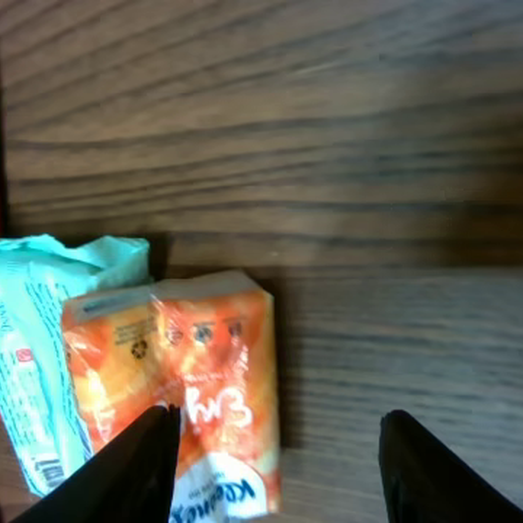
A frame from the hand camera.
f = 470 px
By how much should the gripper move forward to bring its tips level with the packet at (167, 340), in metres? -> 0.028 metres or so.
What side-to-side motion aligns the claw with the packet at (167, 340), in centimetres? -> Estimate: 2.9 centimetres to the left.
